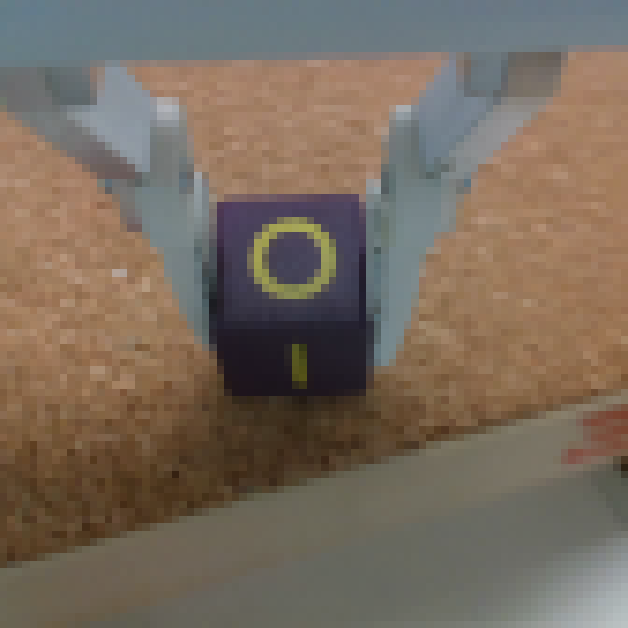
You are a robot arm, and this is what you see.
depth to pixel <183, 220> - 15.3 centimeters
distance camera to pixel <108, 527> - 17.8 centimeters
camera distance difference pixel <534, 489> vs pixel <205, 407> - 10.4 centimeters
